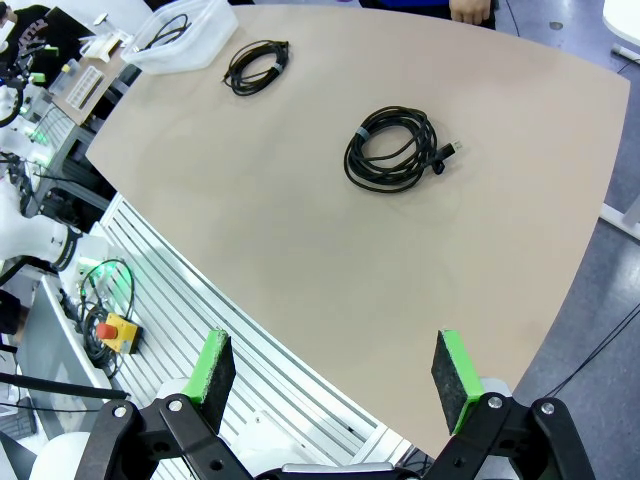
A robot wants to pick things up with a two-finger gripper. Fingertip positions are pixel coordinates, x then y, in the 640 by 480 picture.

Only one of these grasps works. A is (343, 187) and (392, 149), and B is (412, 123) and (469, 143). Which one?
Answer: A

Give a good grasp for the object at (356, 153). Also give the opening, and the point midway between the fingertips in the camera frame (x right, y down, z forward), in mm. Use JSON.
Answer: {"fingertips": [[398, 144], [453, 172]], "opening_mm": 90, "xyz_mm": [139, -120, 460]}

